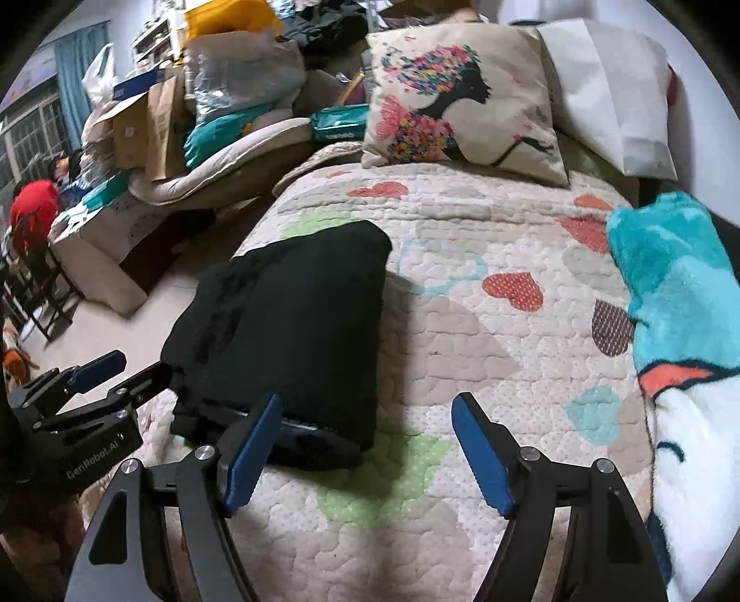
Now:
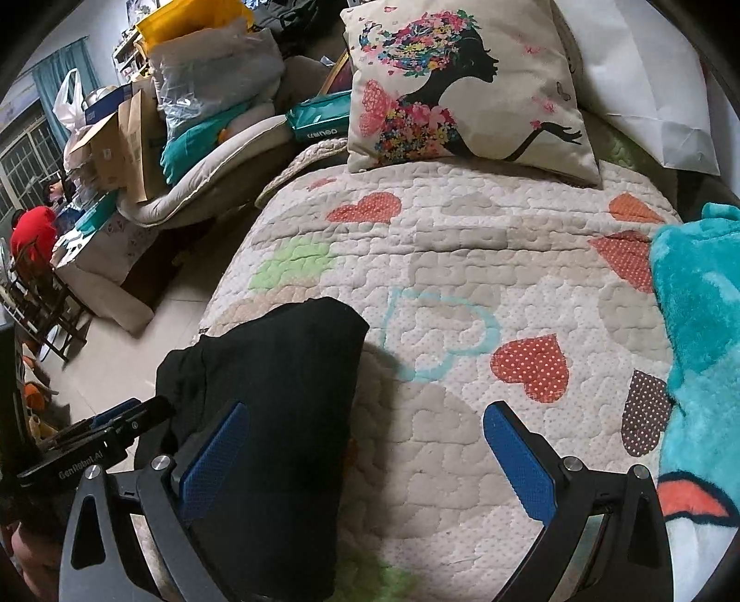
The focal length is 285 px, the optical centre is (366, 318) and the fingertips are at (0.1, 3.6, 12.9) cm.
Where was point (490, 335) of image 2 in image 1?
[480, 269]
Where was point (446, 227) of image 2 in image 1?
[444, 203]
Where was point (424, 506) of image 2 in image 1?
[442, 379]
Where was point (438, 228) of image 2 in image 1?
[438, 204]
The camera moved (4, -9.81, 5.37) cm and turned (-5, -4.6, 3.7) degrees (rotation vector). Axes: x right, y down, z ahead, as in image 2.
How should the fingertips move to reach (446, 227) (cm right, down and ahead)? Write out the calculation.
Same point in image 1: (444, 203)
Lens distortion: too large to triangulate
Estimated depth ~ 27.4 cm
Right of the camera ~ 8.2 cm
Down from the camera ~ -9.3 cm
From the fingertips = (right, down, depth) - fingertips = (8.2, -9.3, 27.4) - (0.1, 3.6, 12.9) = (8.1, -12.9, 14.5) cm
Between the fingers? no
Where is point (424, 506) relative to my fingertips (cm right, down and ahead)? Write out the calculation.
Same point in image 1: (442, 379)
Lens distortion: too large to triangulate
Estimated depth ~ 15.3 cm
Right of the camera ~ 3.8 cm
Down from the camera ~ 12.2 cm
From the fingertips = (right, down, depth) - fingertips = (3.8, 12.2, 15.3) - (0.1, 3.6, 12.9) = (3.7, 8.6, 2.4) cm
Between the fingers? no
